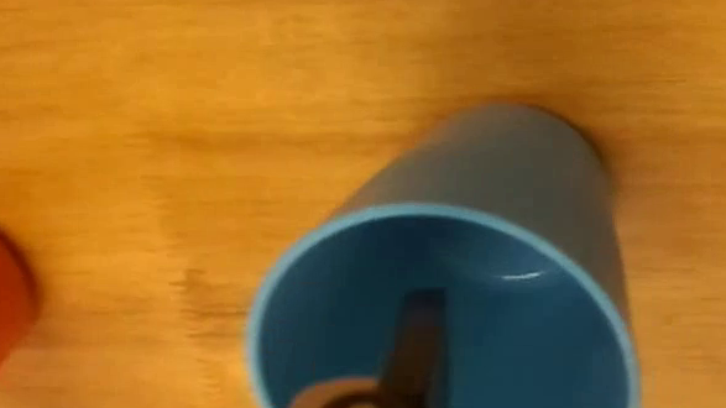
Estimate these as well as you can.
measured depth of the point at (94, 234) (centimetres): 29.6
depth to the point at (649, 208) (centimetres): 23.7
the point at (26, 397) z-depth (centimetres): 33.6
the point at (22, 343) z distance from camera (centimetres): 32.5
